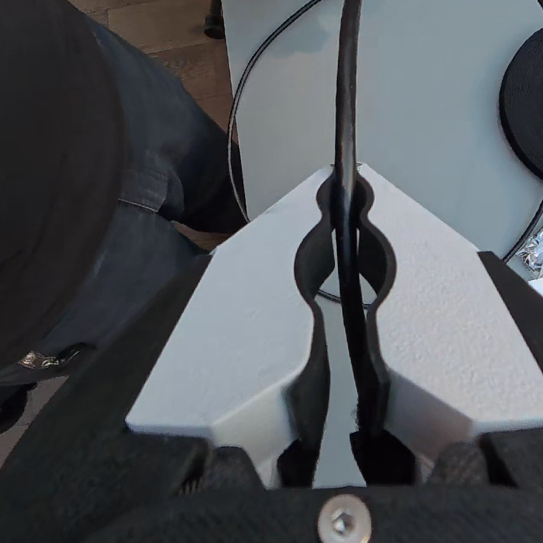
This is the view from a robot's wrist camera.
For the point at (482,452) and the point at (321,400), whose distance to the camera is larger?
Answer: the point at (321,400)
The point at (166,460) to the point at (482,452), how far (cm)?
Answer: roughly 4.2 cm
Identify the one closer to the camera: the point at (166,460) or the point at (416,220).
Answer: the point at (166,460)
depth of the point at (373,420)
Answer in cm.
Answer: roughly 8.5 cm
Where along the depth axis is the point at (224,358), counting from the camera (cm)?
Answer: roughly 7.9 cm
Please report the distance between the lens and the point at (170,414). Answer in cm.
Answer: roughly 7.3 cm
